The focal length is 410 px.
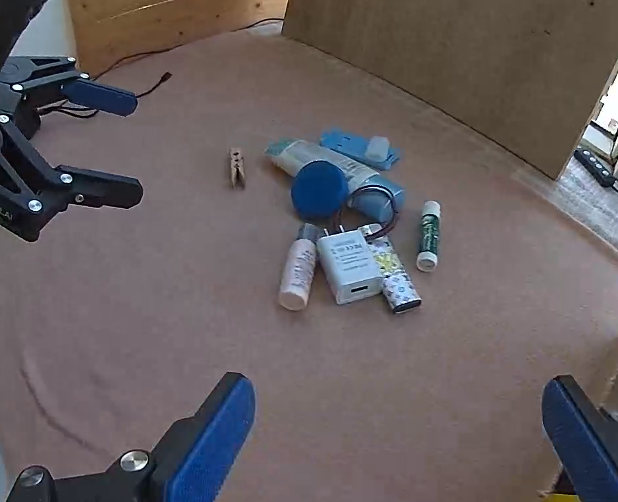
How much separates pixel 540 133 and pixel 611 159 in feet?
0.471

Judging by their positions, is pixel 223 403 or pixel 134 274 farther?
pixel 134 274

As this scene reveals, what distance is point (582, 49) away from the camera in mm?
314

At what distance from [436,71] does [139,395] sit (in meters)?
0.481

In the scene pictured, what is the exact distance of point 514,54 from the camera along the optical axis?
37.8 cm

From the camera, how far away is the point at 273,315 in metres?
0.282

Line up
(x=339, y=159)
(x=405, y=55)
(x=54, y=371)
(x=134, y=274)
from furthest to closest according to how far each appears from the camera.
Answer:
(x=405, y=55), (x=339, y=159), (x=134, y=274), (x=54, y=371)

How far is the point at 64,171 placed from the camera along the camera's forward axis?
0.607 ft

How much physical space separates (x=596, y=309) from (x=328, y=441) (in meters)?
0.241

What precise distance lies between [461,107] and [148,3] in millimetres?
549

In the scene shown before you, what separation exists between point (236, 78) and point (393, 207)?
354mm

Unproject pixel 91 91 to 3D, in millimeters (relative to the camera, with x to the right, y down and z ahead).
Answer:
(-164, -114, 250)

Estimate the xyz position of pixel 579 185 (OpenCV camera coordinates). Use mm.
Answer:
(309, -81, 392)

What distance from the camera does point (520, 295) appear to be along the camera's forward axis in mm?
286

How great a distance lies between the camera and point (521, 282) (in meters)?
0.295

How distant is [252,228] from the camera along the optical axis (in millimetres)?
338

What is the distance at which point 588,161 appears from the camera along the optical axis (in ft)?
1.354

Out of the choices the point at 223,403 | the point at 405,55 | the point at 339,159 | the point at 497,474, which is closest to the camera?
the point at 223,403

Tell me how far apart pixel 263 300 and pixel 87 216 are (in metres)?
0.209

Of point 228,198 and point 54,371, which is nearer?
point 54,371

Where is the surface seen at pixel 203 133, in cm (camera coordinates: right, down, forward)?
(-12.4, -13.2, 44.3)

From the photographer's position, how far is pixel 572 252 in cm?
31.6
